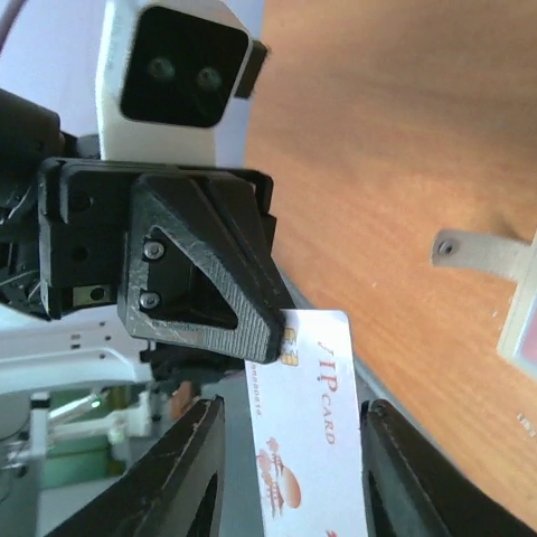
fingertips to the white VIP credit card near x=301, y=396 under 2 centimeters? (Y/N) N.
